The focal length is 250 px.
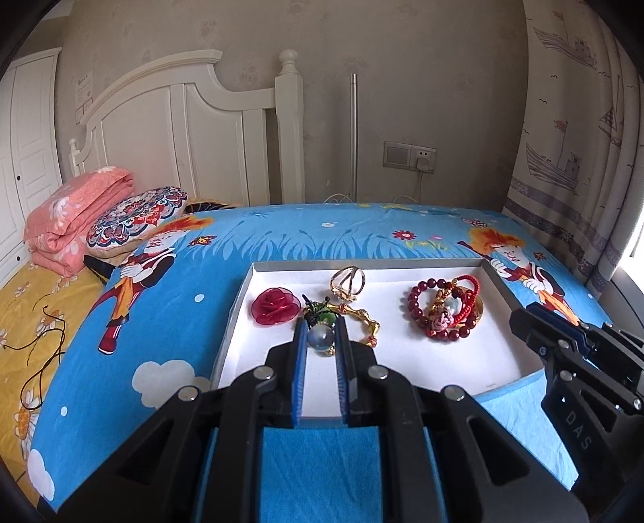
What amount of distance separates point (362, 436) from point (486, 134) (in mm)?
891

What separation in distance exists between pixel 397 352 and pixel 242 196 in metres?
0.803

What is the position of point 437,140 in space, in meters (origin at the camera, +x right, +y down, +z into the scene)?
(0.375, -0.403, 0.667)

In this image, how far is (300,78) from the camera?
23.82 inches

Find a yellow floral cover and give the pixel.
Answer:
(24, 322)

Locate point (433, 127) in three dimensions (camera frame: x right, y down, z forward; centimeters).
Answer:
(35.6, -43.9, 64.7)

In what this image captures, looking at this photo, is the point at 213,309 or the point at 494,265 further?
the point at 494,265

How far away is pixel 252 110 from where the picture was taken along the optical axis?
668mm

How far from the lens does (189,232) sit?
1.276 feet

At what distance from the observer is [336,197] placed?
0.840 metres

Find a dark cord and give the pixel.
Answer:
(51,360)

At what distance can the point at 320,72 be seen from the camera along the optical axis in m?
0.611

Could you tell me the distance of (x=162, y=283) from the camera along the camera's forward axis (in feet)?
0.942

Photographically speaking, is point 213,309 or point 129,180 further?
point 129,180

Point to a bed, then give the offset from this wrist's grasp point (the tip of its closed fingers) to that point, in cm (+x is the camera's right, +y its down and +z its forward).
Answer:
(282,237), offset (-6.0, -7.7, 24.9)

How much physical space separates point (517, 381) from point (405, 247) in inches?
9.97

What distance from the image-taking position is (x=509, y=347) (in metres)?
0.192

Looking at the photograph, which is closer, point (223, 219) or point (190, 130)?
point (223, 219)

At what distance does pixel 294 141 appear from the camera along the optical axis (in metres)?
0.694

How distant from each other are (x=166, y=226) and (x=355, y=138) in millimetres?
543
